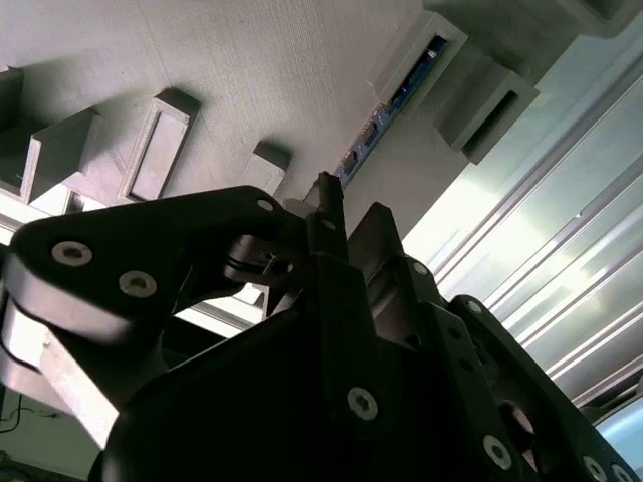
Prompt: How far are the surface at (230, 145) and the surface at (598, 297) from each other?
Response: Approximately 229 mm.

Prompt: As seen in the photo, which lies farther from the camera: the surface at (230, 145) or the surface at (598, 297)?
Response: The surface at (598, 297).

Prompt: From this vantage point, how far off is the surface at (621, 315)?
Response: Approximately 242 mm.

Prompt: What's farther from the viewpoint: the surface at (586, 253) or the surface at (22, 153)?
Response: The surface at (586, 253).

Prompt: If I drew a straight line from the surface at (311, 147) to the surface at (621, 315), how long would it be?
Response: Approximately 217 mm.

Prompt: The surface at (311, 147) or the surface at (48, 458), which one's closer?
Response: The surface at (311, 147).

